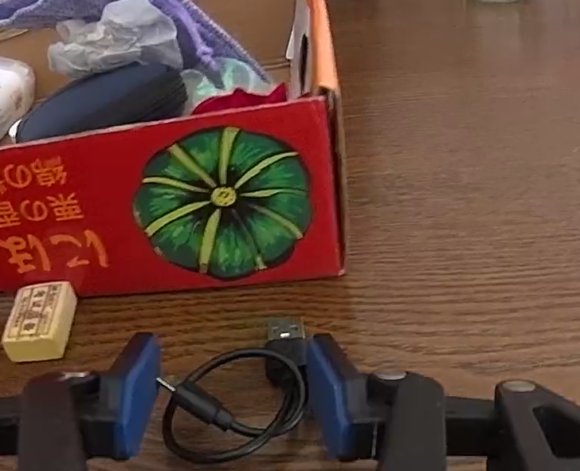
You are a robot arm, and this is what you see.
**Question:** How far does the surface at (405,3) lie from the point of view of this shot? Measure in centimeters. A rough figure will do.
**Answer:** approximately 51 cm

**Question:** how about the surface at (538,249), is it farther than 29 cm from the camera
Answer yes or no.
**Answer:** no

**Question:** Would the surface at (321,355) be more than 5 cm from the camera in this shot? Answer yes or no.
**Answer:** yes

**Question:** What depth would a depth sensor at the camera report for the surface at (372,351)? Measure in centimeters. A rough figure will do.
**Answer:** approximately 19 cm

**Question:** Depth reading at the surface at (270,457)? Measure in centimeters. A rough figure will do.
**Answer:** approximately 16 cm

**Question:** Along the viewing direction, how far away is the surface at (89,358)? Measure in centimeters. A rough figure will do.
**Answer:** approximately 20 cm

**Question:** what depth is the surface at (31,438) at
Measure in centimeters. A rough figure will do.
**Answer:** approximately 7 cm

